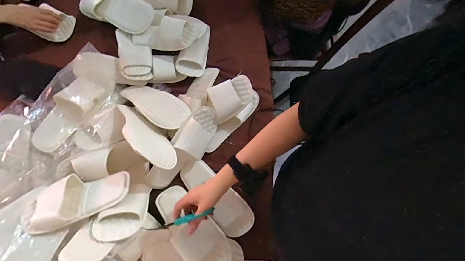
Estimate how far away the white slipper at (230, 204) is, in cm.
63.4
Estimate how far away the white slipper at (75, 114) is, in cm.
62.3
